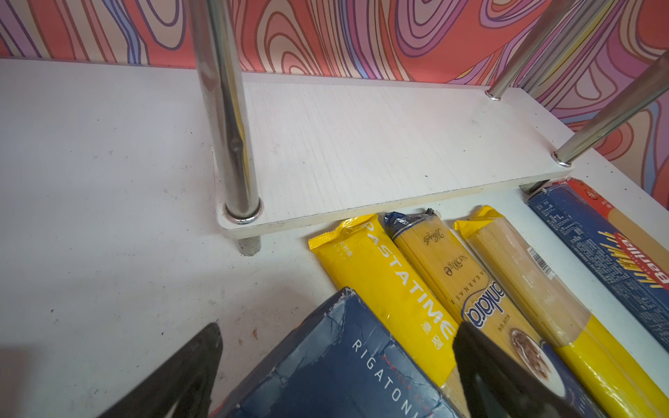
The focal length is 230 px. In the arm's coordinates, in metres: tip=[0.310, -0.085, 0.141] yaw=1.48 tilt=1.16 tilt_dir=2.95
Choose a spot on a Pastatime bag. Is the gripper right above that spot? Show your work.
Pastatime bag: pixel (380, 282)
Going straight down, the gripper lands at: (312, 363)
Offset right in the picture ≈ 0.067 m
Offset up in the picture ≈ 0.067 m
Picture right, in the arm's axes = (cos(yaw), sin(yaw)) = (cos(1.48), sin(1.48)) = (0.091, 0.996)
Picture up, in the arm's axes = (-sin(yaw), cos(yaw)) = (-0.996, 0.091)
Move = offset right · picture right + offset up · picture up = 0.067 · (0.091, 0.996) + 0.067 · (-0.996, 0.091) = (-0.061, 0.073) m
Goal = tip + move = (0.310, -0.085) + (-0.061, 0.073) = (0.249, -0.012) m
Distance to move = √((-0.061)² + 0.073²) = 0.095 m
Lined up (within 0.02 m)? 0.095 ≥ 0.02, so no
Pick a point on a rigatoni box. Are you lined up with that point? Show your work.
Rigatoni box: pixel (344, 373)
Going straight down, the gripper lands at: (312, 363)
Offset right in the picture ≈ 0.020 m
Offset up in the picture ≈ -0.004 m
Picture right, in the arm's axes = (cos(yaw), sin(yaw)) = (cos(1.48), sin(1.48)) = (0.091, 0.996)
Picture up, in the arm's axes = (-sin(yaw), cos(yaw)) = (-0.996, 0.091)
Move = offset right · picture right + offset up · picture up = 0.020 · (0.091, 0.996) + (-0.004) · (-0.996, 0.091) = (0.006, 0.020) m
Goal = tip + move = (0.310, -0.085) + (0.006, 0.020) = (0.316, -0.065) m
Distance to move = √(0.006² + 0.020²) = 0.021 m
Lined up (within 0.02 m)? 0.021 ≥ 0.02, so no
